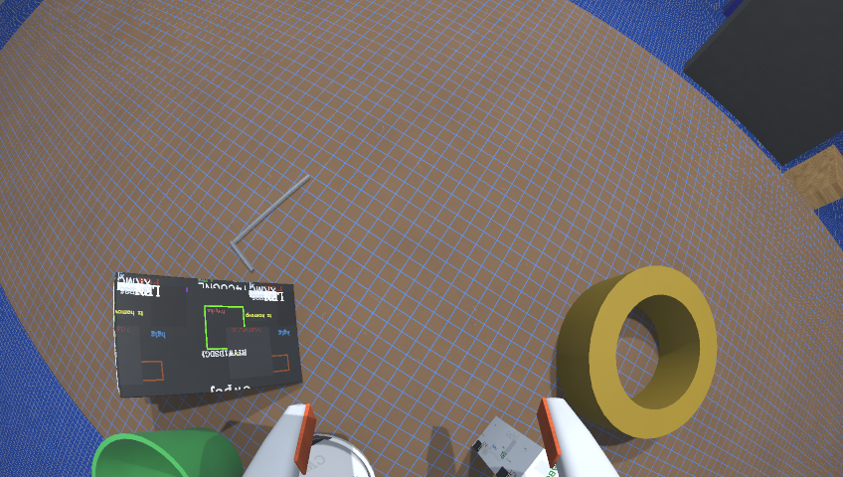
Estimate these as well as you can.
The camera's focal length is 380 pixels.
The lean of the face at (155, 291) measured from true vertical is 43°.
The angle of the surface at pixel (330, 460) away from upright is 90°.
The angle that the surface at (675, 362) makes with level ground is 90°.
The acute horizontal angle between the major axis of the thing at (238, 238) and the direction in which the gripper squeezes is 43°.
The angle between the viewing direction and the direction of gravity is 16°.
